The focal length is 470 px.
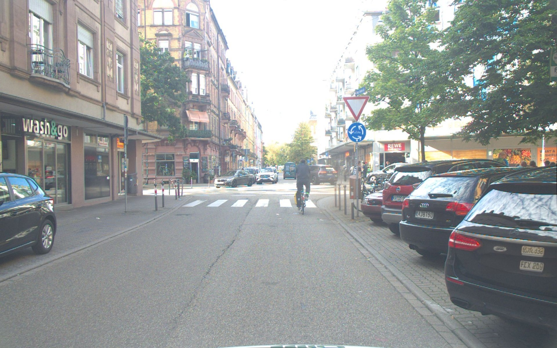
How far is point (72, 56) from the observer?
58.1ft

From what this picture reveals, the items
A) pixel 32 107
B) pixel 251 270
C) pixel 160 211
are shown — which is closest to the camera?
pixel 251 270

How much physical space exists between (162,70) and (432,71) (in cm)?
3528

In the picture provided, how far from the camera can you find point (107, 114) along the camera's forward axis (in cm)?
2157

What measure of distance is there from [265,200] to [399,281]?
15.7m

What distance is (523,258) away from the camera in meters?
3.69

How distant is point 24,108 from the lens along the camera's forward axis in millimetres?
12577

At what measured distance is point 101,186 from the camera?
20.1 meters

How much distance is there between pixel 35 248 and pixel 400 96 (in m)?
14.3

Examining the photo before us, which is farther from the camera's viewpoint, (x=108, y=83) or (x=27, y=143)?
(x=108, y=83)

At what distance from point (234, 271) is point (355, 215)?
8056 millimetres

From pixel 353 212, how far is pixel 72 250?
31.1 feet

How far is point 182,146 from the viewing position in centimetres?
4779

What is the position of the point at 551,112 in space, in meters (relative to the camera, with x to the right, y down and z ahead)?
(6.87, -1.43, 11.99)

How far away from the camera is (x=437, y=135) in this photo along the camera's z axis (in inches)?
1478

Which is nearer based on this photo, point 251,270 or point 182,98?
point 251,270

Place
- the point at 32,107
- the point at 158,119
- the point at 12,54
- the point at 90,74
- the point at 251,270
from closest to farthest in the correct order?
the point at 251,270 < the point at 32,107 < the point at 12,54 < the point at 90,74 < the point at 158,119

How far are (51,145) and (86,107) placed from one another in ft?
7.88

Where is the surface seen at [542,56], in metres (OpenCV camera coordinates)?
(7.50, -3.15, 13.56)

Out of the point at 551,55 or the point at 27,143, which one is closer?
the point at 551,55

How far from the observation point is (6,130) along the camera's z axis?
1343 cm

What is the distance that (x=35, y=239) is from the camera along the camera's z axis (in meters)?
8.36

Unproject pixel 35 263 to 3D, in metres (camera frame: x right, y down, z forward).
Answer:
(-4.01, 1.43, 7.59)
